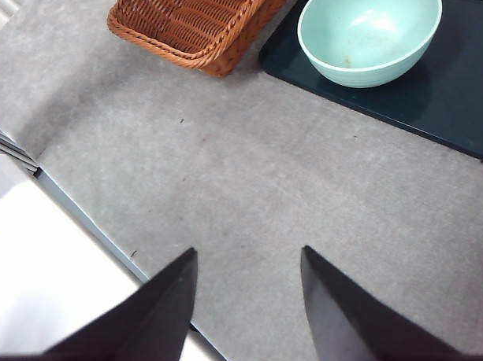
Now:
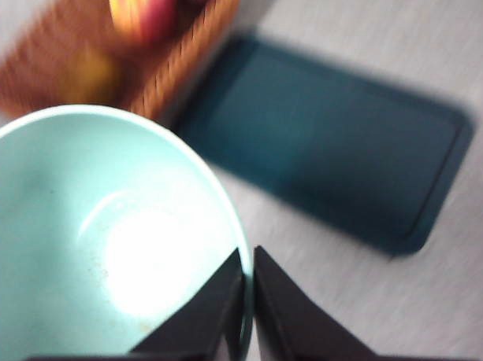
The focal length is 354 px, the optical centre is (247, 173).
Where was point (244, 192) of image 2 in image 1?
[326, 105]
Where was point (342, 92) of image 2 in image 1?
hidden
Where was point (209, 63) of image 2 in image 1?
[297, 0]
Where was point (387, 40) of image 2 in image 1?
out of view
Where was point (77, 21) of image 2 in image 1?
out of view
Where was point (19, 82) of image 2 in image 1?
[134, 20]
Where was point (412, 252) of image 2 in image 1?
out of view
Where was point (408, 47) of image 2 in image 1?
out of view
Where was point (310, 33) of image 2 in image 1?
out of view
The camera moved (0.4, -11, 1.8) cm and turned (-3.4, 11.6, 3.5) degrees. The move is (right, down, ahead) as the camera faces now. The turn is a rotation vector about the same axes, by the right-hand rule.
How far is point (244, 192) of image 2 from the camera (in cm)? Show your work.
Match in image 1: (326, 105)
Lens distortion: small
Corrected for the turn = (326, 105) rotated by (3.4, -11.6, -3.5) degrees = (249, 82)
Parallax in y = 82 - 192 = -110 px
Pixels from centre = 82 - 173 = -91 px
Depth = (focal length × move down - pixels from centre × move ahead) / parallax = (354 × (-11) - (-91) × 1.8) / (-110) = (-3894 - (-163.8)) / (-110) = -3730.2 / (-110) = 33.9 cm
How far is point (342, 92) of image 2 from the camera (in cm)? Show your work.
Match in image 1: hidden, so can't triangulate
Depth by eye ≈ 35.5 cm
